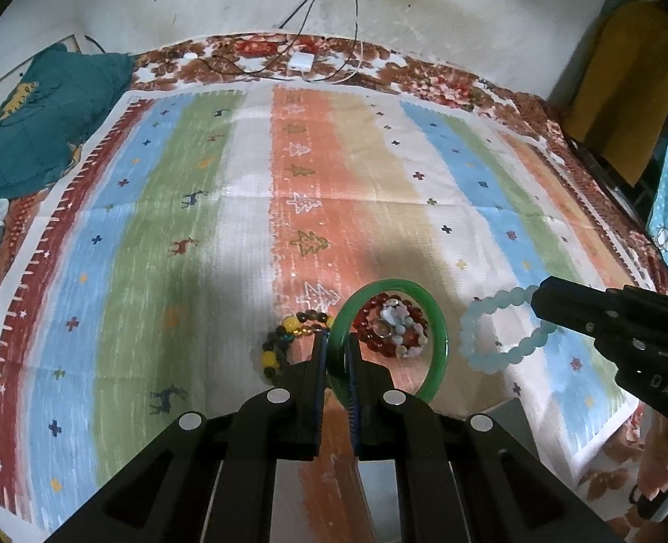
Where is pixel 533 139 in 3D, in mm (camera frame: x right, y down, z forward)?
(744, -498, 777)

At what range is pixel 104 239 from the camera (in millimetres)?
261

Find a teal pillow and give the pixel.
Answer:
(36, 123)

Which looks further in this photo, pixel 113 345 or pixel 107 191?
pixel 107 191

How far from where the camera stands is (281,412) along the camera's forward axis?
7.1 centimetres

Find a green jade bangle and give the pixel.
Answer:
(438, 334)

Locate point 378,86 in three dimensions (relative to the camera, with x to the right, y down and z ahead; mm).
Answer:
(122, -515, 658)

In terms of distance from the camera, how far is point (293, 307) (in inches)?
10.34

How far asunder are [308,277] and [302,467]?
17.9 cm

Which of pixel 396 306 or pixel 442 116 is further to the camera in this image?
pixel 442 116

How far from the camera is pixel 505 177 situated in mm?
513

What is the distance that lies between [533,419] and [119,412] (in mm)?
406

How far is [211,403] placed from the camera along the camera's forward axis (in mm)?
194

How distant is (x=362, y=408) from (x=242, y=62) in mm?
881

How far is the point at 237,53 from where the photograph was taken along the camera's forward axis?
25.03 inches

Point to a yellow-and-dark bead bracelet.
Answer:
(284, 339)

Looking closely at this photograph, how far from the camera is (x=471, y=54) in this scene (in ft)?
2.54

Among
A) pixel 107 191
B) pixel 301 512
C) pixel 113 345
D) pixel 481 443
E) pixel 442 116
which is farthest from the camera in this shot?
pixel 442 116

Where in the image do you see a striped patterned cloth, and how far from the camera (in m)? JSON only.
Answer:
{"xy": [238, 229], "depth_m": 0.305}

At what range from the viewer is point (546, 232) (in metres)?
0.43

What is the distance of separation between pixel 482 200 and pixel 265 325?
1.331 feet
